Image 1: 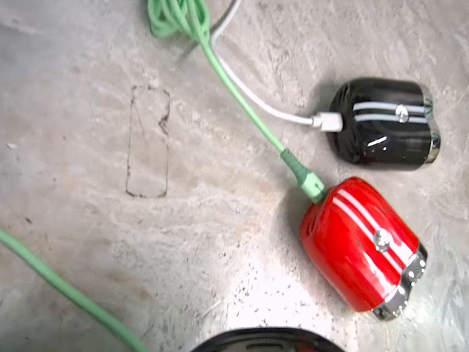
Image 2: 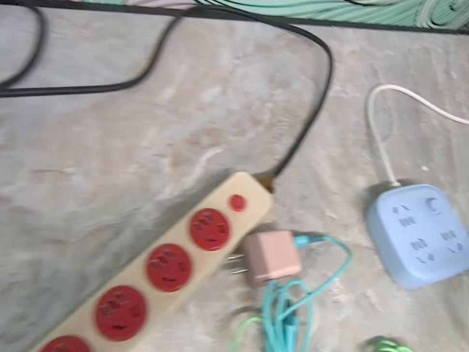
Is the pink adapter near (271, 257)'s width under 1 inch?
No
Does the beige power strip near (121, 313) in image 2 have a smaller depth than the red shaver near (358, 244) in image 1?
No
